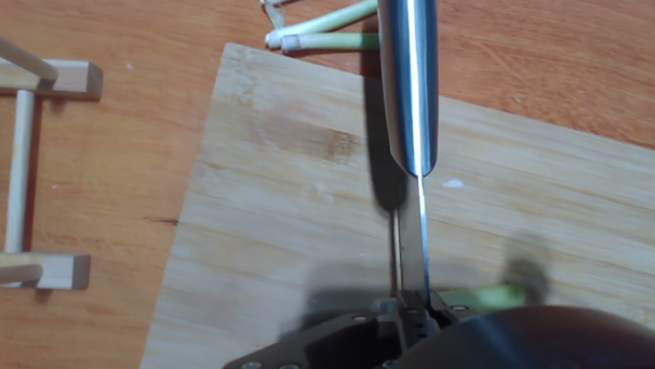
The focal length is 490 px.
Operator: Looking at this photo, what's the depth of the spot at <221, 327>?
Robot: 0.284m
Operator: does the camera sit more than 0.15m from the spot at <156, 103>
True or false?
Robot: true
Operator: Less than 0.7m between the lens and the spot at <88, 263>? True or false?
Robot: true
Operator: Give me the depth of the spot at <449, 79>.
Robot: 0.315m
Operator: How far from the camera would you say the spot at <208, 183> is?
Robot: 0.291m
